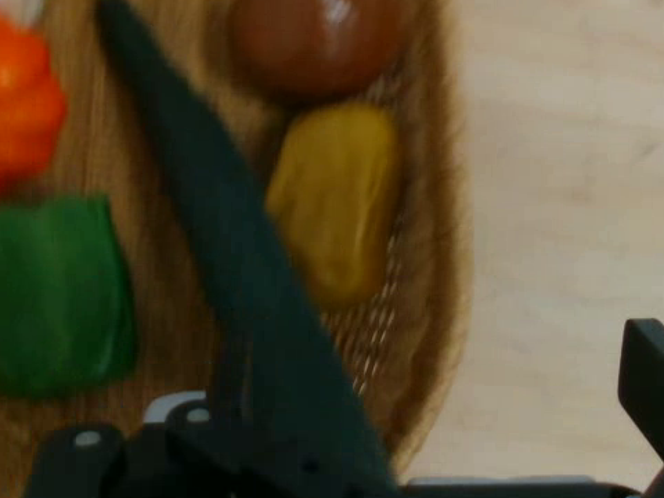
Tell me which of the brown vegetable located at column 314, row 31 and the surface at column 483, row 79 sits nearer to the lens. The brown vegetable located at column 314, row 31.
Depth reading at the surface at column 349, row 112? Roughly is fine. Roughly 36 centimeters.
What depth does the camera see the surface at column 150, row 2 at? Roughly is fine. Roughly 41 centimeters.
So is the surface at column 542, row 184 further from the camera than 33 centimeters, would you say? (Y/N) Y.
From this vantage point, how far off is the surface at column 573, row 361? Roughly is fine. Roughly 40 centimeters.
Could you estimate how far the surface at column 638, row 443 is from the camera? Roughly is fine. Roughly 39 centimeters.
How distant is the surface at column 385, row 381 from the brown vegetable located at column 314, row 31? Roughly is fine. Roughly 15 centimeters.
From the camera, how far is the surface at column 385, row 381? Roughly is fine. Roughly 35 centimeters.
